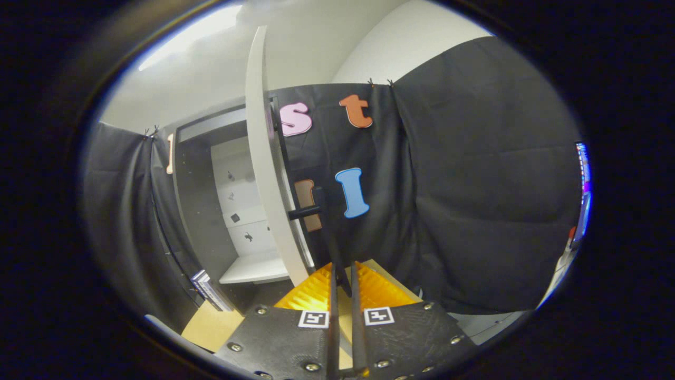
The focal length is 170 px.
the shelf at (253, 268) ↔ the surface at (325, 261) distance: 0.491 m
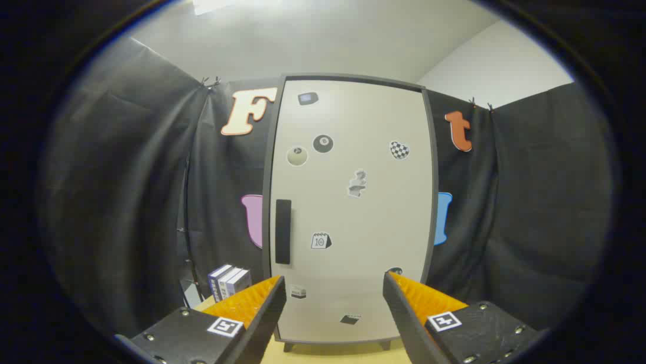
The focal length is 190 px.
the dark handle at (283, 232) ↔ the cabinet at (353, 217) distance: 0.143 m
